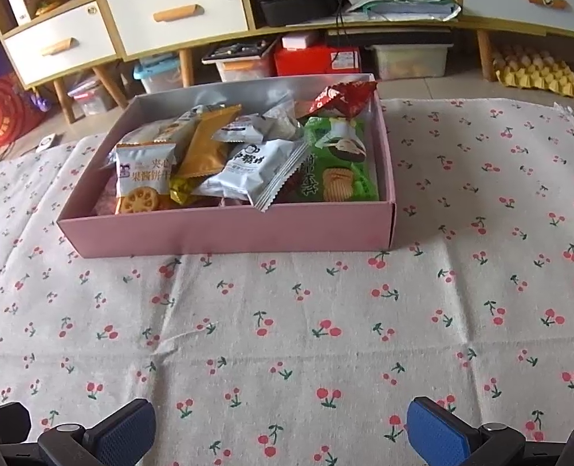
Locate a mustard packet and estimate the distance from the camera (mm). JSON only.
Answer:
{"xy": [207, 141], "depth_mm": 333}

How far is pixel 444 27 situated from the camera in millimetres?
983

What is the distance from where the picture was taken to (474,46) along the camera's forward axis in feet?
3.70

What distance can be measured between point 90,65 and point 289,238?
3.738ft

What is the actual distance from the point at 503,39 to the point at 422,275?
1.24 m

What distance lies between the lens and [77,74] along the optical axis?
4.004 ft

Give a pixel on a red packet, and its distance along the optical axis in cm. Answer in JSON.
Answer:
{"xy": [341, 97], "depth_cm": 33.9}

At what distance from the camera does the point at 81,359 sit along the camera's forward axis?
26.1cm

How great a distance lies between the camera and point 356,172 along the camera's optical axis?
0.30m

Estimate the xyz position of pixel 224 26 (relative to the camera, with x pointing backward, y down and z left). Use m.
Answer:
(-1.036, -0.556, 0.161)

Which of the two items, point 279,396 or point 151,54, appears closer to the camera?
point 279,396

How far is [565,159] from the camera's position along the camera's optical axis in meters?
0.33

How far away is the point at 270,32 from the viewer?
41.23 inches

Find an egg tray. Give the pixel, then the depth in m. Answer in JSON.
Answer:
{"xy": [535, 71], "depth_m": 1.057}

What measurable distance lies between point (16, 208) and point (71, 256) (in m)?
0.15

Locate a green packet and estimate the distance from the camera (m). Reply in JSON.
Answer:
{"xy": [338, 157], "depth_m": 0.304}

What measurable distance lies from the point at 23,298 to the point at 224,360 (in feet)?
0.66

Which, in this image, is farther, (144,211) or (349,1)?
(349,1)

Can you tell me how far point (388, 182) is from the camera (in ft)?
0.92

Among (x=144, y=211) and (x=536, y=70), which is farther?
(x=536, y=70)

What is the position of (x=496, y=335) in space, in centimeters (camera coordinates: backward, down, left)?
(-23.4, 5.9, -12.9)
